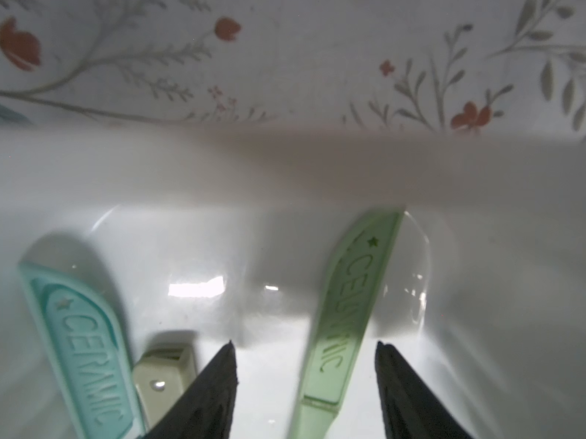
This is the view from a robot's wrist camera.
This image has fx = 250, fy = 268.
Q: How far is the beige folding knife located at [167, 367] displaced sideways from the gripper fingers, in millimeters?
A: left: 54 millimeters
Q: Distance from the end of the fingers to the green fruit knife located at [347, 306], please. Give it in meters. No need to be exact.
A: 0.02 meters
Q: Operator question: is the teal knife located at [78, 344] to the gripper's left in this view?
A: yes
